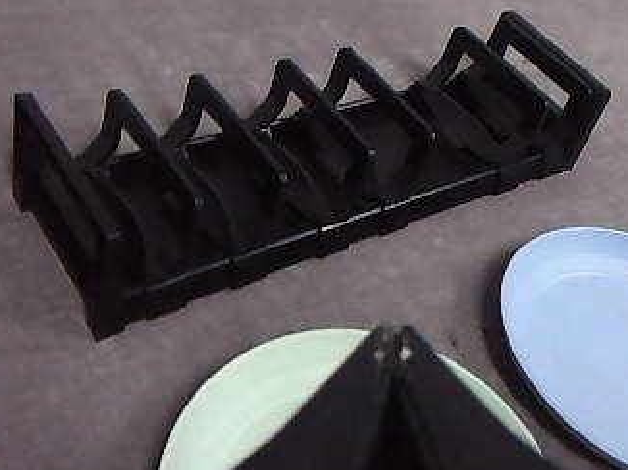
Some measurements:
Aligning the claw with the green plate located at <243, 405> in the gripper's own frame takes 76 millimeters to the left and 195 millimeters down.
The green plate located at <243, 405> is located 339 millimeters from the end effector's fingertips.
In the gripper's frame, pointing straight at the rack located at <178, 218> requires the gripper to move down.
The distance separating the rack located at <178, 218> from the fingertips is 383 millimeters.
